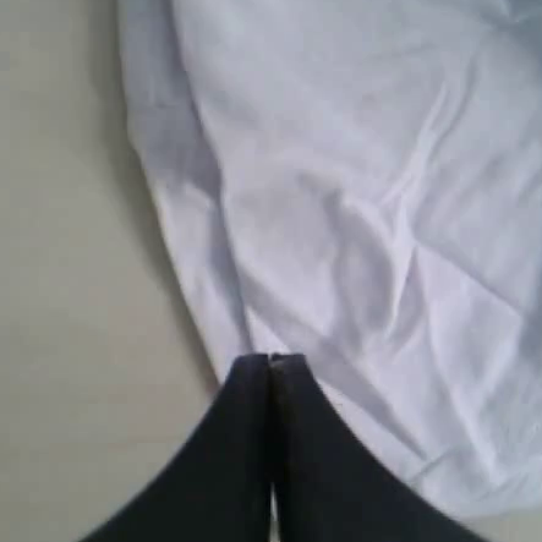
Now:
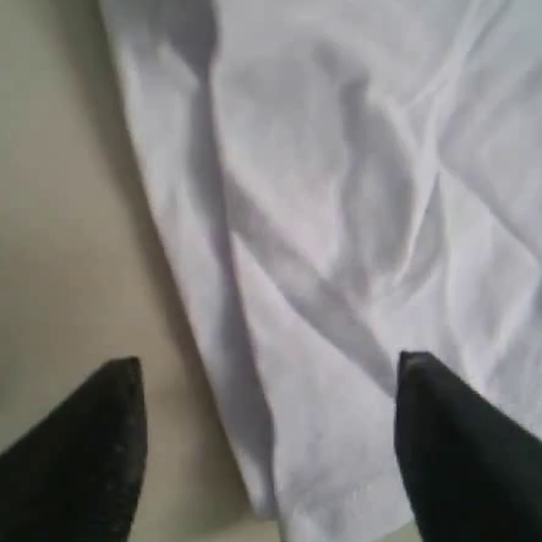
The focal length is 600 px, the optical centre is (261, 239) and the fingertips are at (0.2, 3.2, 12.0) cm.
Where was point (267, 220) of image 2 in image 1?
[273, 297]
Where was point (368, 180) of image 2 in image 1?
[354, 261]
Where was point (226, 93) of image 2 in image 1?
[234, 212]
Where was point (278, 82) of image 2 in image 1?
[272, 200]
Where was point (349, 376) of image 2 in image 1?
[351, 415]
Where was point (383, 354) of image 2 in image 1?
[380, 396]
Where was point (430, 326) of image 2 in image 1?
[420, 372]
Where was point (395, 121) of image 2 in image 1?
[369, 218]
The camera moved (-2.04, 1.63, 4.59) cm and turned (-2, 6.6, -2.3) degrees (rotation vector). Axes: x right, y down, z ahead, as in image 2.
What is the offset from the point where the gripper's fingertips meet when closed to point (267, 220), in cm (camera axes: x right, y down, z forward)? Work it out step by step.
Match in image 1: (273, 297)
Lens distortion: small
Corrected for the turn = (273, 297) rotated by (2, -6.6, 2.3) degrees = (202, 275)
Shift in x = 202 - 267 = -65 px
Pixels from centre = 202 - 261 = -59 px
Depth = (focal length * move right - pixels from centre * move ahead) / shift = (600 * (-2.04) - (-59) * 4.59) / (-65) = (-1224 - (-270.81)) / (-65) = -953.19 / (-65) = 14.7 cm
Right of the camera = (x - centre x) * depth / focal length = (267 - 261) * 14.7 / 600 = 0.1 cm
Down from the camera = (y - centre y) * depth / focal length = (220 - 239) * 14.7 / 600 = -0.5 cm
Offset = (right, down, depth) - fingertips = (0.1, -0.5, 14.7) - (0.2, 3.2, 12.0) = (-0.1, -3.7, 2.7) cm
Would closing now pinch that exact spot? no
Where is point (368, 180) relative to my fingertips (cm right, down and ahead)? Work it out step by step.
Match in image 1: (354, 261)
Lens distortion: small
Corrected for the turn = (354, 261) rotated by (2, -6.6, 2.3) degrees = (284, 242)
Shift in x = 284 - 368 = -84 px
Pixels from centre = 284 - 261 = 23 px
Depth = (focal length * move right - pixels from centre * move ahead) / shift = (600 * (-2.04) - 23 * 4.59) / (-84) = (-1224 - 105.57) / (-84) = -1329.57 / (-84) = 15.8 cm
Right of the camera = (x - centre x) * depth / focal length = (368 - 261) * 15.8 / 600 = 2.8 cm
Down from the camera = (y - centre y) * depth / focal length = (180 - 239) * 15.8 / 600 = -1.6 cm
Offset = (right, down, depth) - fingertips = (2.8, -1.6, 15.8) - (0.2, 3.2, 12.0) = (2.6, -4.8, 3.8) cm
Would closing now pinch that exact spot? no
